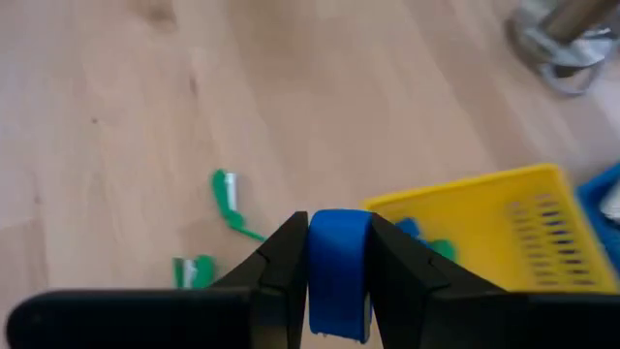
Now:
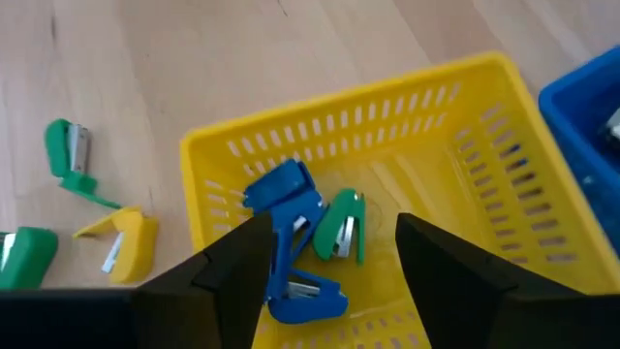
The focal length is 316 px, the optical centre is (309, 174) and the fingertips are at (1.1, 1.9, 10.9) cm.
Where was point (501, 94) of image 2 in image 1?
[550, 187]
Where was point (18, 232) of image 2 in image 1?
[198, 259]
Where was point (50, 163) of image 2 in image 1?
[218, 204]
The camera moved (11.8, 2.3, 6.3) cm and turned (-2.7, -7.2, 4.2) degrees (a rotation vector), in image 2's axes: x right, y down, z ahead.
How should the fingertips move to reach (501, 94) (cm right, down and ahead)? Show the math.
Same point in image 1: (550, 187)
Lens distortion: small
Corrected for the turn = (550, 187) rotated by (2.7, 7.2, -4.2) degrees = (620, 151)
Shift in x = 620 - 501 = 119 px
Pixels from centre = 620 - 309 = 311 px
Depth = (focal length * move right - pixels from centre * move ahead) / shift = (316 * 11.8 - 311 * 6.3) / 119 = (3728.8 - 1959.3) / 119 = 1769.5 / 119 = 14.9 cm
Right of the camera = (x - centre x) * depth / focal length = (501 - 309) * 14.9 / 316 = 9.1 cm
Down from the camera = (y - centre y) * depth / focal length = (94 - 174) * 14.9 / 316 = -3.8 cm
Offset = (right, down, depth) - fingertips = (9.1, -3.8, 14.9) - (1.1, 1.9, 10.9) = (8.0, -5.7, 4.0) cm
Between the fingers? no
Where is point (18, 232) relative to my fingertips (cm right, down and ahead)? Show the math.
Same point in image 1: (198, 259)
Lens distortion: small
Corrected for the turn = (198, 259) rotated by (2.7, 7.2, -4.2) degrees = (248, 247)
Shift in x = 248 - 18 = 230 px
Pixels from centre = 248 - 309 = -61 px
Depth = (focal length * move right - pixels from centre * move ahead) / shift = (316 * 11.8 - (-61) * 6.3) / 230 = (3728.8 - (-384.3)) / 230 = 4113.1 / 230 = 17.9 cm
Right of the camera = (x - centre x) * depth / focal length = (18 - 309) * 17.9 / 316 = -16.5 cm
Down from the camera = (y - centre y) * depth / focal length = (232 - 174) * 17.9 / 316 = 3.3 cm
Offset = (right, down, depth) - fingertips = (-16.5, 3.3, 17.9) - (1.1, 1.9, 10.9) = (-17.6, 1.4, 7.0) cm
Between the fingers? no
